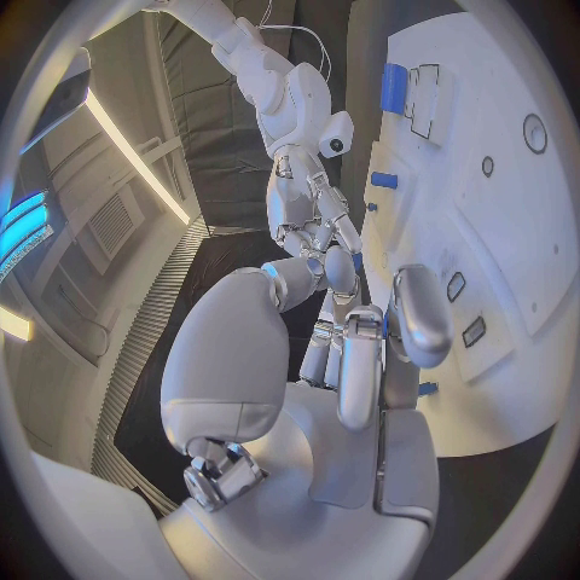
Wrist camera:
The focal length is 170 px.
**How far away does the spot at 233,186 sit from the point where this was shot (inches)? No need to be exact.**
42in

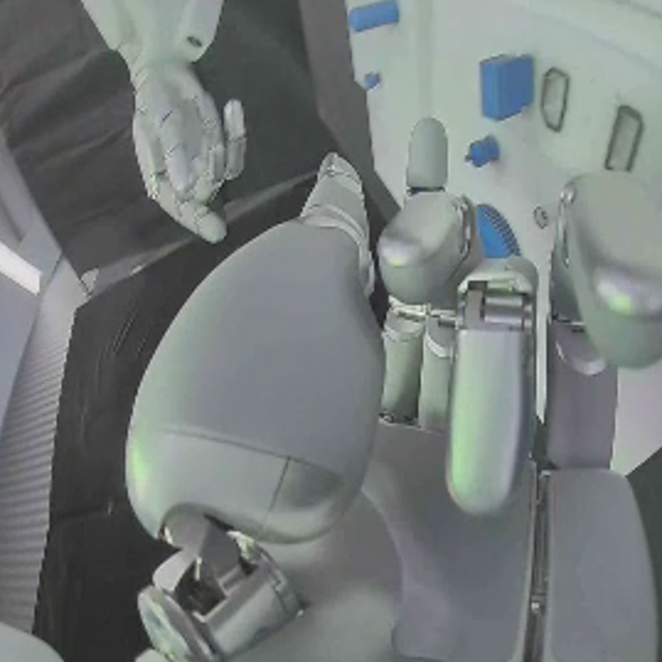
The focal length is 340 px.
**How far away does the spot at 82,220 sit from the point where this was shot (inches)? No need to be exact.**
42in

